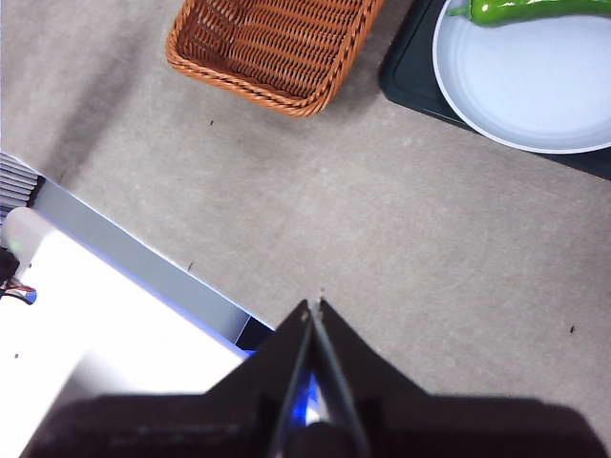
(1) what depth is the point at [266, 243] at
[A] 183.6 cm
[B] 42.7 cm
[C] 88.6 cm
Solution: [B]
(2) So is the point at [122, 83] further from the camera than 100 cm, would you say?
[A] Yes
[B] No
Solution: [B]
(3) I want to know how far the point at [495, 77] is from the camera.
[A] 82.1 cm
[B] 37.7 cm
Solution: [B]
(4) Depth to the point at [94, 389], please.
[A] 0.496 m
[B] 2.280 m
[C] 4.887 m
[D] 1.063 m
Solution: [A]
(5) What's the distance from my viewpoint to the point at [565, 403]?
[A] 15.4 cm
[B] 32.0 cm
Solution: [B]
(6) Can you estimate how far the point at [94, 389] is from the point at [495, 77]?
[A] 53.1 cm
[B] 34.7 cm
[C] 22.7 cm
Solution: [A]
